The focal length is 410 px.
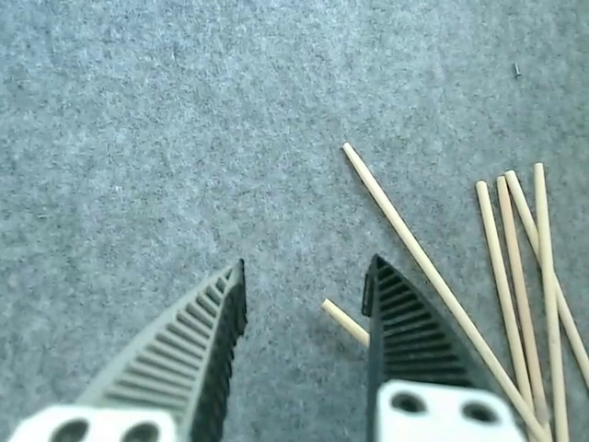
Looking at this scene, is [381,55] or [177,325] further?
[381,55]

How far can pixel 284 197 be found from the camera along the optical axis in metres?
0.21

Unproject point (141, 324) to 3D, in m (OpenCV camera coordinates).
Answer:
(-0.066, 0.044, 0.182)

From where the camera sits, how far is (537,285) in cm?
25.6

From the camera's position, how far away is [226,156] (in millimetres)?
210

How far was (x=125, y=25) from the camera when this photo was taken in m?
0.21

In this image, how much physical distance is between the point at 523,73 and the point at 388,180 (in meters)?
0.14

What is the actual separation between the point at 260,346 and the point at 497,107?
0.21 meters

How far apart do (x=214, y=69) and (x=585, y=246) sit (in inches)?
10.26

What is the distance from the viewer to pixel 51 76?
0.19 m

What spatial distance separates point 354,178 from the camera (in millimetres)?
228

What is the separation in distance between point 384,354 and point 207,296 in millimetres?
48

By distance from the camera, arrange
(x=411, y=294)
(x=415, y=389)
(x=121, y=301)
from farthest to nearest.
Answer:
1. (x=121, y=301)
2. (x=411, y=294)
3. (x=415, y=389)

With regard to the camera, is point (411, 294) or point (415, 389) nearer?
point (415, 389)

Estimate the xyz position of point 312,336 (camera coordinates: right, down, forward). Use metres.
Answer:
(0.009, 0.055, 0.205)

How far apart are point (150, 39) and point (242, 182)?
0.283ft

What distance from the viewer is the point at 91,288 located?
17.9 centimetres

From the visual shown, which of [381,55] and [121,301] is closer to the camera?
[121,301]

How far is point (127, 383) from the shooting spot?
3.30 inches

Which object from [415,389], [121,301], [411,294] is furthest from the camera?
[121,301]

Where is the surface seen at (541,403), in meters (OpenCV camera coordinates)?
(0.139, 0.101, 0.233)

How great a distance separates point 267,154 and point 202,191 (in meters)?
0.04

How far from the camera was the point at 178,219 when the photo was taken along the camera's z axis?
0.643 feet
